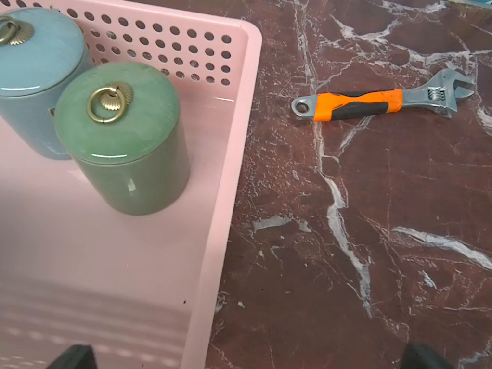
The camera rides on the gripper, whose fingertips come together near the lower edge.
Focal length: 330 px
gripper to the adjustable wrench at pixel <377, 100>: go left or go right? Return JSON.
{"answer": "right"}
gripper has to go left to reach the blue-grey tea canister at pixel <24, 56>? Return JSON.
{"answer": true}
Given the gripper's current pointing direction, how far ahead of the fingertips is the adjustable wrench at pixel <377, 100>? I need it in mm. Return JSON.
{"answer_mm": 264}
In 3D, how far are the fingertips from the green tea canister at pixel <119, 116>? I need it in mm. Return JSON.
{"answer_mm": 154}
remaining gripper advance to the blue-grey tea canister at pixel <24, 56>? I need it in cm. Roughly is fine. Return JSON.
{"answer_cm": 16}
